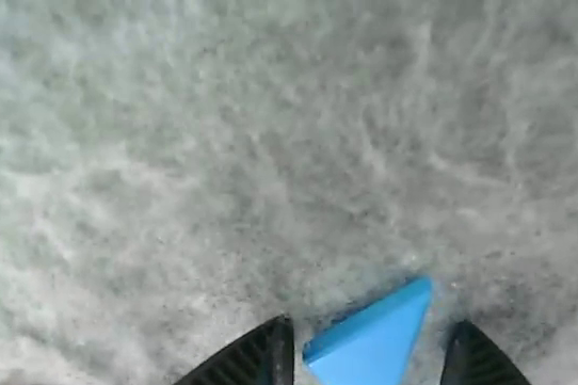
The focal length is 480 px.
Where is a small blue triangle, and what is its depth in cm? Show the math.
Position in the image: (371, 353)
Endpoints: (324, 330), (408, 362)
Apparent size = √((408 − 324)² + (362 − 330)²) = 90 px
True size ≈ 2.1 cm
Depth = focal length × true size / apparent size = 480 × 2.1 / 90 = 11.2 cm
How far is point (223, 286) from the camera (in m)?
0.116
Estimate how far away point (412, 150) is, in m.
0.099
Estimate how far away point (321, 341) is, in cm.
11.6
